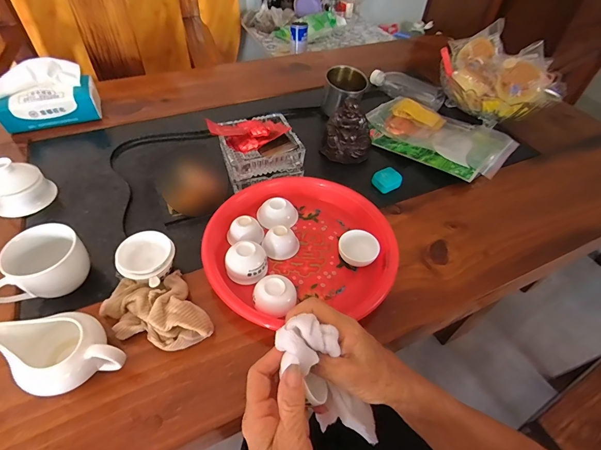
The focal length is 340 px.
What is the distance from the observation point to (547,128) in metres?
0.747

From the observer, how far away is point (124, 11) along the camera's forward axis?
1.180 meters

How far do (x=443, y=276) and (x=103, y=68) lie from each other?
1407 millimetres

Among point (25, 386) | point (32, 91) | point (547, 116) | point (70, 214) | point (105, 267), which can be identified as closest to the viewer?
point (25, 386)

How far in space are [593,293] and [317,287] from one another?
163.0 cm

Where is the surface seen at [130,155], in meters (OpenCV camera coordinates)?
(-0.307, -0.126, 0.606)

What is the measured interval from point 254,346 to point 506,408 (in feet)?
3.567

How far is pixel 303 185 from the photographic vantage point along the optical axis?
53.4cm

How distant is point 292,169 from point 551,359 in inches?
45.25

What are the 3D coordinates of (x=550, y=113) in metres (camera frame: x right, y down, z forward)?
(0.565, -0.253, 0.757)

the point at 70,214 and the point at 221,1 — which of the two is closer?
the point at 70,214

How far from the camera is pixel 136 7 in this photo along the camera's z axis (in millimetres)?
1361

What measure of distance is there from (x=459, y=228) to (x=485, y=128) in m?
0.282

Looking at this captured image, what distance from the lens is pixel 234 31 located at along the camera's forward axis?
1528 mm

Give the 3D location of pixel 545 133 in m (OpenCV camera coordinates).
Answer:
(0.548, -0.204, 0.749)

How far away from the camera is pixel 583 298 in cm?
146.8

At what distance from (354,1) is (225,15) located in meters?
0.576

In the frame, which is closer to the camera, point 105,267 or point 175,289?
point 175,289

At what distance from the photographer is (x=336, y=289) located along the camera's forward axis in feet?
1.429

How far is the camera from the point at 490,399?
42.97 inches

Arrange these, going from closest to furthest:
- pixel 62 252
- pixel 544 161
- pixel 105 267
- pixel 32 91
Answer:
pixel 62 252 < pixel 105 267 < pixel 32 91 < pixel 544 161

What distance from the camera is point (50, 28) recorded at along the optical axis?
1.286m

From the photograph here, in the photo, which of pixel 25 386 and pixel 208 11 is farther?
pixel 208 11
